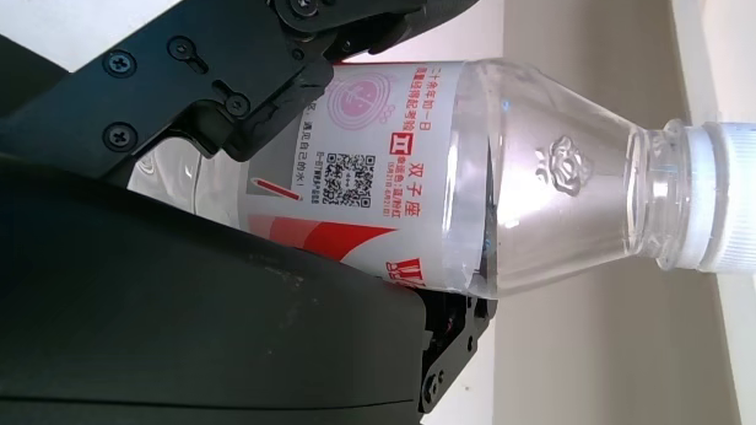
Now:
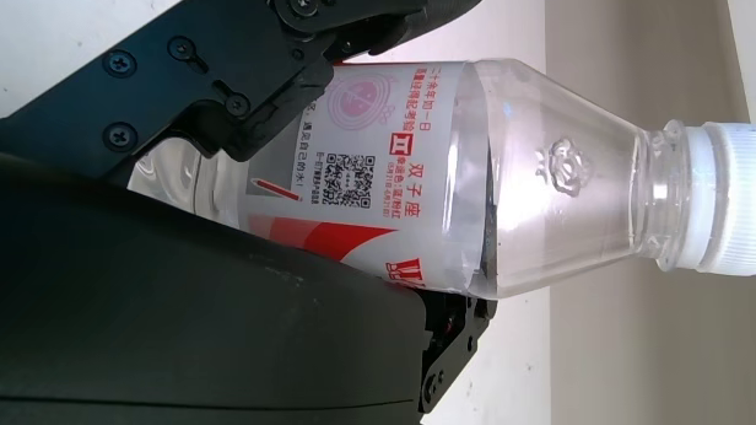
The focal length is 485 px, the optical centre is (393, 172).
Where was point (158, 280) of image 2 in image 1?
on the gripper
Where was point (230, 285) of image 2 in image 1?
on the gripper
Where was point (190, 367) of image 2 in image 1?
on the gripper
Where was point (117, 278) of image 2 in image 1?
on the gripper
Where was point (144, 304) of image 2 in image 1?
on the gripper
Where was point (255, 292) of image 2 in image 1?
on the gripper
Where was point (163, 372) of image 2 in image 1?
on the gripper
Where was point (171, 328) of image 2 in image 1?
on the gripper
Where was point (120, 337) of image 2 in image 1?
on the gripper
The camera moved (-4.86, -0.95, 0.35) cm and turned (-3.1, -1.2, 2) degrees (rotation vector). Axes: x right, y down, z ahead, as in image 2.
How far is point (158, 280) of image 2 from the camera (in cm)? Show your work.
In image 1: it moves with the camera, so can't triangulate
Estimated depth ~ 5.4 cm
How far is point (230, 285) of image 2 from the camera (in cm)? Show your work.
In image 1: it moves with the camera, so can't triangulate
Estimated depth ~ 6.0 cm
